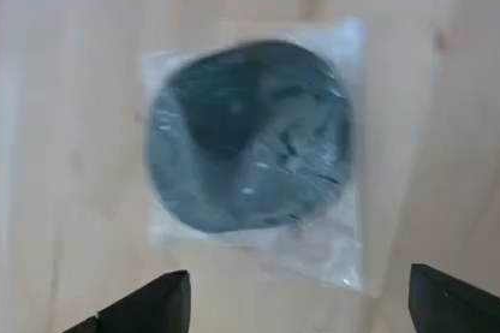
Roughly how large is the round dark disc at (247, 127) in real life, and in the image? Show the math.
Physical size ≈ 7.8 cm
Opposite edges: (239, 46), (258, 228)
Size in the image = sqrt((258 - 239)^2 + (228 - 46)^2) = 183 px
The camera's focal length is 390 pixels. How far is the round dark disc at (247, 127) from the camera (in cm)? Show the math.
Depth = focal length * physical size / size in the image = 390 * 7.8 / 183 = 16.6 cm
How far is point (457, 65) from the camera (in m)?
0.13
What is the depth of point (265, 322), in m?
0.17
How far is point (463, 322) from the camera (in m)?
0.08
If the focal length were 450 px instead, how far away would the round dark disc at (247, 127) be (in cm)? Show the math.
Depth = focal length * physical size / size in the image = 450 * 7.8 / 183 = 19.2 cm
